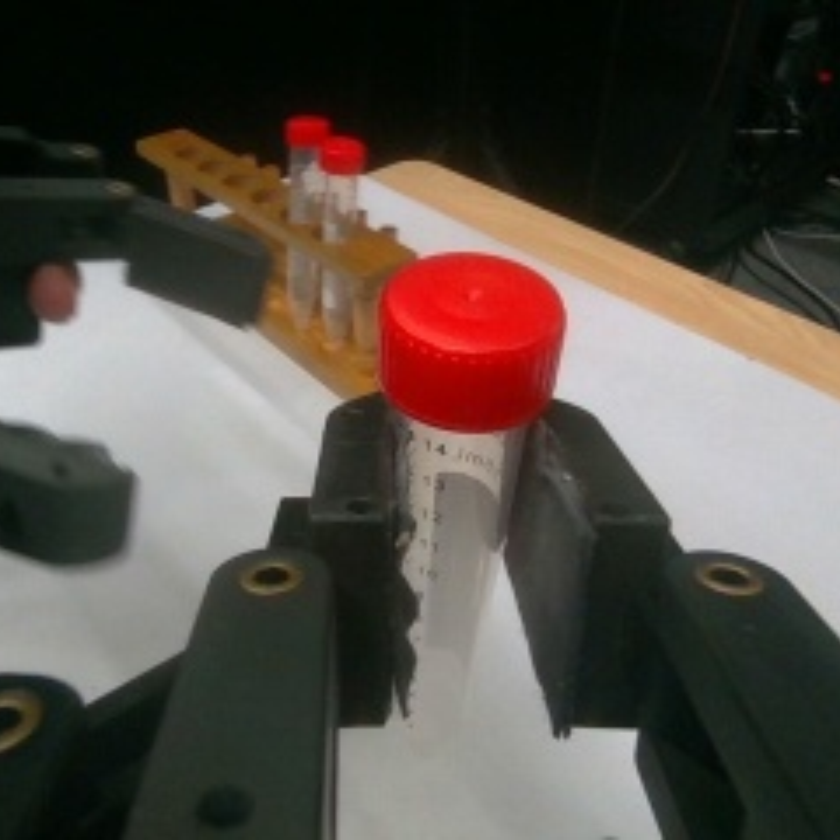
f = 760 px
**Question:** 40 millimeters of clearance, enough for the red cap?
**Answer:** yes

